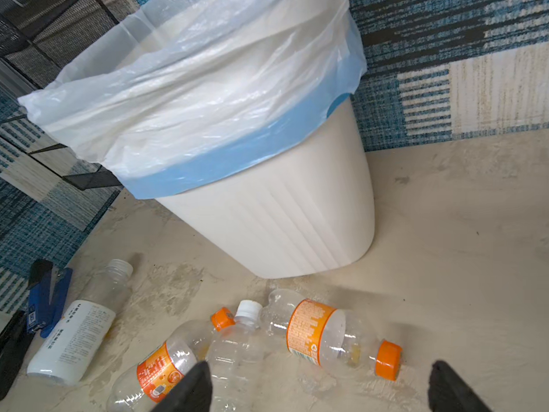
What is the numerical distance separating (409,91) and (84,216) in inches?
32.48

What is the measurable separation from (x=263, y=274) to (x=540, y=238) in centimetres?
33.6

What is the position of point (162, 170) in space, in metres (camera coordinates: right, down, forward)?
(-0.087, -0.026, 0.256)

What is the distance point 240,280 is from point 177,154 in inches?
10.48

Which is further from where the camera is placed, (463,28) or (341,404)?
(463,28)

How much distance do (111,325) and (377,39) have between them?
590 mm

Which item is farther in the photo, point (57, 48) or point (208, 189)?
point (57, 48)

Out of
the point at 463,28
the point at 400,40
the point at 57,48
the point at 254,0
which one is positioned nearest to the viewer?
the point at 254,0

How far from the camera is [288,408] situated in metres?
0.317

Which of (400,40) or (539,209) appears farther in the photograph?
(400,40)

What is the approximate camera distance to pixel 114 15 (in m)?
0.527

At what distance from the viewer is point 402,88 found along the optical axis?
416 millimetres

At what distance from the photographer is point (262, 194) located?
27.2 centimetres

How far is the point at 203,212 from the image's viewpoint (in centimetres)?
30.5

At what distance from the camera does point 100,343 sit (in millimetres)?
512

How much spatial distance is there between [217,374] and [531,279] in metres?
0.376

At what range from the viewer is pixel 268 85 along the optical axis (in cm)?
19.1

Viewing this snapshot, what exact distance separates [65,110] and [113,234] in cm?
56.7

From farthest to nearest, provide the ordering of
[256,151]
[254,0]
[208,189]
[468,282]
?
[468,282]
[208,189]
[256,151]
[254,0]

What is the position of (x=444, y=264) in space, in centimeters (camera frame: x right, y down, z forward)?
(20.0, 6.5, 31.8)

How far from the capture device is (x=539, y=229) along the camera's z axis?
0.286 metres

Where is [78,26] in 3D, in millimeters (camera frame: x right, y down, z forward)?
(-323, -283, 568)

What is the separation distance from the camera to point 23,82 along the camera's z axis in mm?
693
